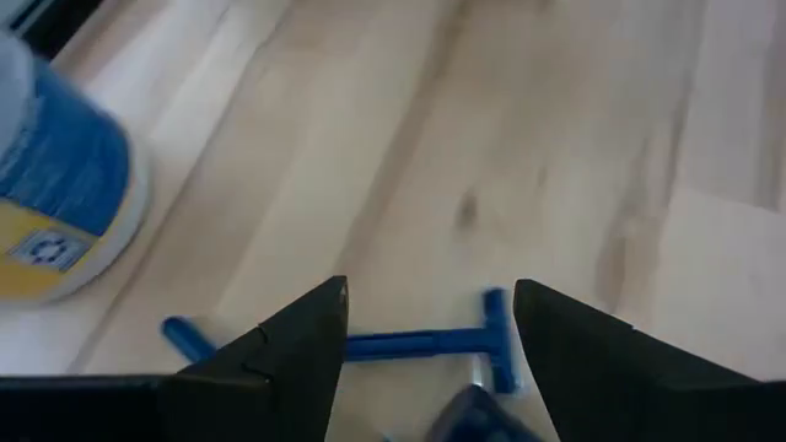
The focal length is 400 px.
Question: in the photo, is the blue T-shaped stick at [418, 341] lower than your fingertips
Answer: Yes.

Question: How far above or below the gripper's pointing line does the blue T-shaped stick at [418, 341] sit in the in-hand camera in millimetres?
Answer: Down: 42 mm.

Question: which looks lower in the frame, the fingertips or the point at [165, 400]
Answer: The point at [165, 400].

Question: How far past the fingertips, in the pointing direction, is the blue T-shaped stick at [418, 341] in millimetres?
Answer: Around 36 mm.

